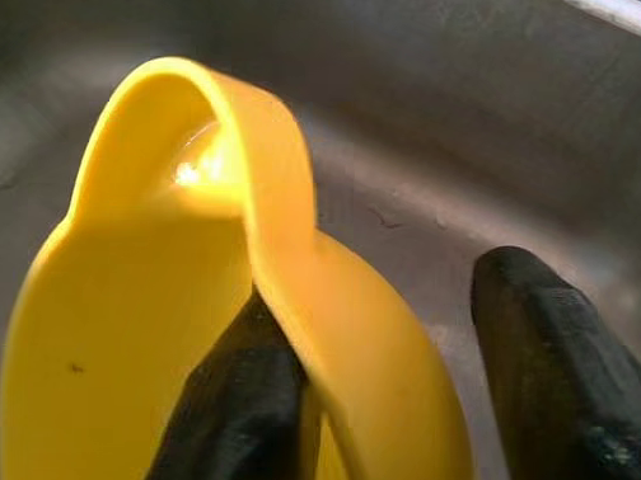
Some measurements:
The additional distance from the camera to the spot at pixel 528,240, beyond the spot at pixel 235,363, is 9 inches.
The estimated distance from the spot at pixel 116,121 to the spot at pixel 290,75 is 7 inches.
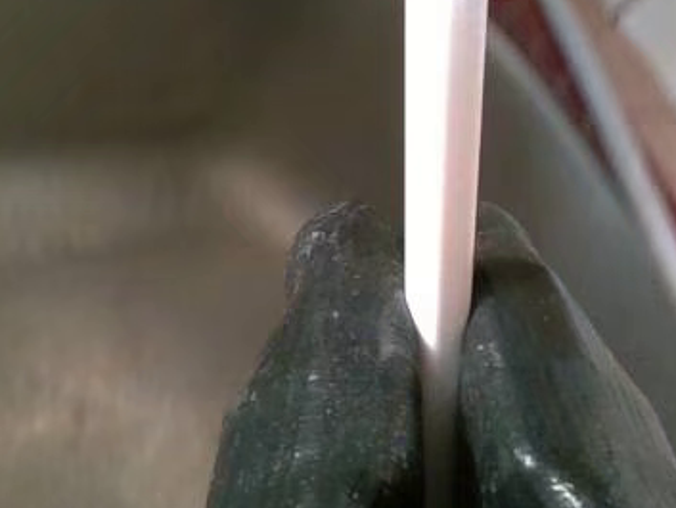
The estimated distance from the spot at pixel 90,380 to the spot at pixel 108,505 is 2 inches.
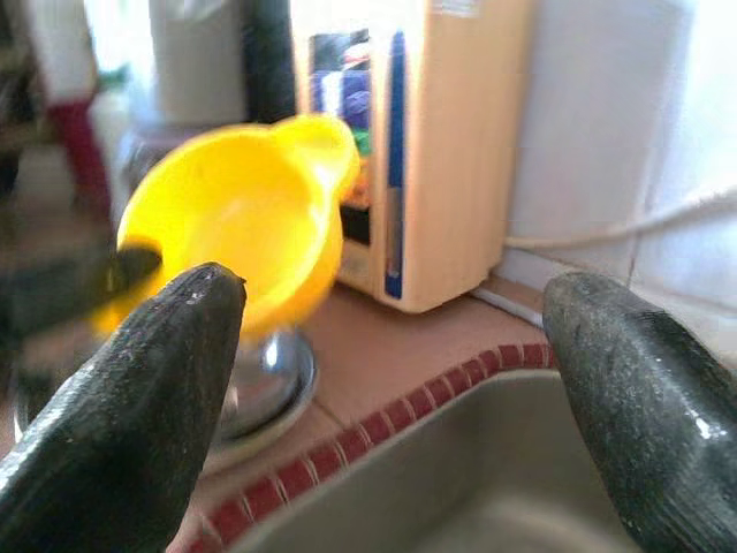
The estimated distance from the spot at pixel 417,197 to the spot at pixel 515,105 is 5 inches.
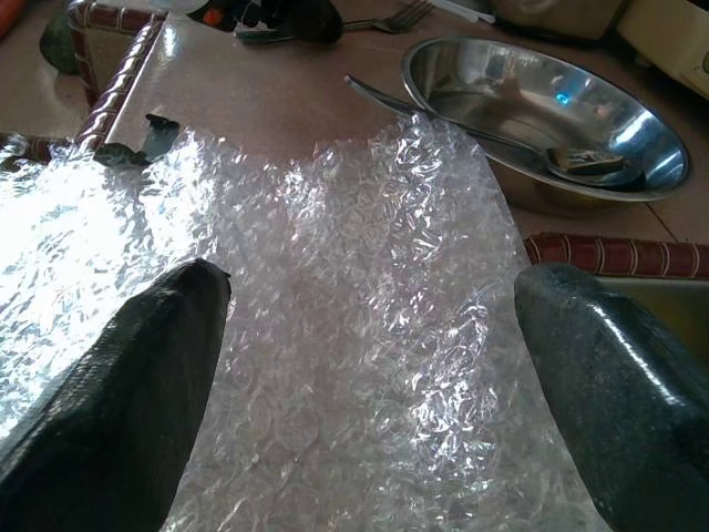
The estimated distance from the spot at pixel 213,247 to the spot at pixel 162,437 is 3 inches.
